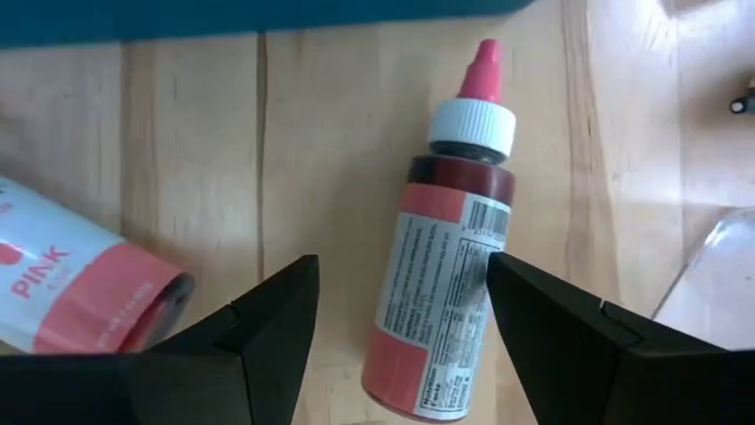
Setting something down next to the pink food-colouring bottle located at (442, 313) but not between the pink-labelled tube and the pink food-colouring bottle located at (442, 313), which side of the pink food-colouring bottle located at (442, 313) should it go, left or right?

right

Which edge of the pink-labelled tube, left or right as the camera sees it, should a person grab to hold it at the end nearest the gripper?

right

